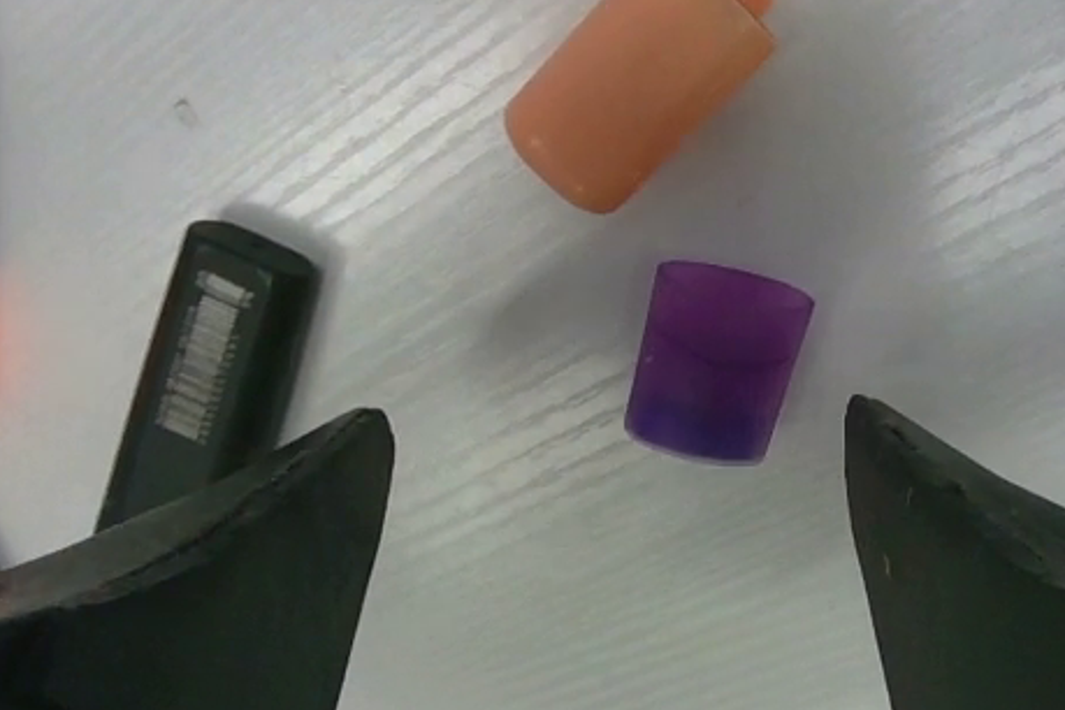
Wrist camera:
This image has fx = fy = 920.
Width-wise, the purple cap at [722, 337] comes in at 2.6 cm.
